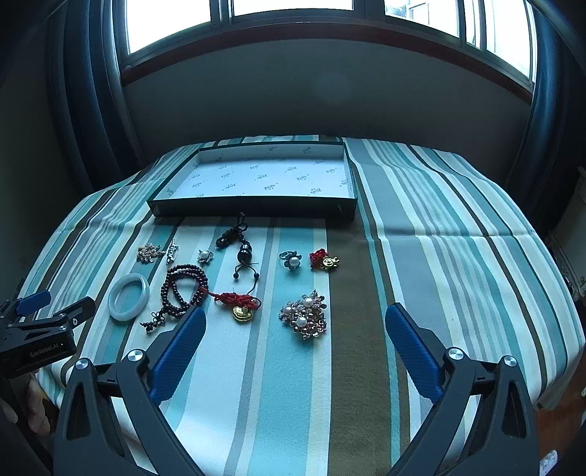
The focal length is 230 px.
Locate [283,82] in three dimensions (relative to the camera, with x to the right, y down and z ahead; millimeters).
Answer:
(-42, -591, 654)

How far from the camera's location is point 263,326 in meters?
0.20

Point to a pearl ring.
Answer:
(290,260)

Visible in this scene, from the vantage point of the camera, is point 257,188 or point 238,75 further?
point 238,75

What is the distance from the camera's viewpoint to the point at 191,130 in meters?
0.79

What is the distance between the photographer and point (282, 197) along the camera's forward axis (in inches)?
11.13

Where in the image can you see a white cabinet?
(575,220)

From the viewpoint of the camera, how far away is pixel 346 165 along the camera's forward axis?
1.248ft

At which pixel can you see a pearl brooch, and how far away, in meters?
[304,319], 0.188 meters

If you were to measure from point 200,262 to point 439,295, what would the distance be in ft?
0.93

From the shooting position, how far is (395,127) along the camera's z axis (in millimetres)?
741

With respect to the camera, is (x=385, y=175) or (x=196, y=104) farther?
(x=196, y=104)

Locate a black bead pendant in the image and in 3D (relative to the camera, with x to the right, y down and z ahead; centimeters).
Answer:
(244, 253), at (-5.8, 0.9, 24.8)

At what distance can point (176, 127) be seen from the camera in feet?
2.53

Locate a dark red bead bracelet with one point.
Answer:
[185,289]

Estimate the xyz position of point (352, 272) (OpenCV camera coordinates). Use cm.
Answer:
(6.3, 2.9, 23.8)

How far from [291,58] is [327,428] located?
0.92 metres

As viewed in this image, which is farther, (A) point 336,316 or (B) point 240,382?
(A) point 336,316

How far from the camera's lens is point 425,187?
36.0 cm

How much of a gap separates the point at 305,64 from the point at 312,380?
2.853 ft

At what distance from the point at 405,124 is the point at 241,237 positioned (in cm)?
83.1

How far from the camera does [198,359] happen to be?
0.575ft

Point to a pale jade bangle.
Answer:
[129, 297]
